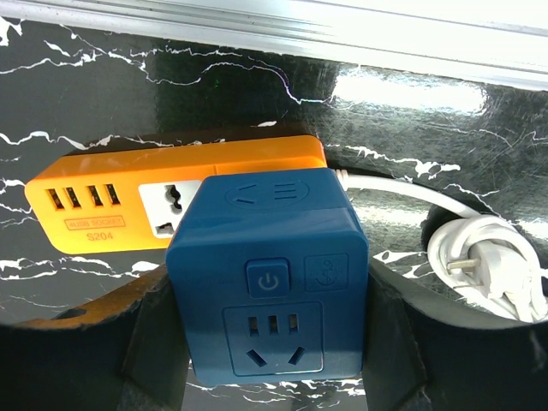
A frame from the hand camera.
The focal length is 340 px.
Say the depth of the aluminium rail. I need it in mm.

approximately 161 mm

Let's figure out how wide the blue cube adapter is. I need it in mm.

approximately 59 mm

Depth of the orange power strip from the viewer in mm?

approximately 174 mm

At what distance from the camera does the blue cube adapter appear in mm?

approximately 102 mm

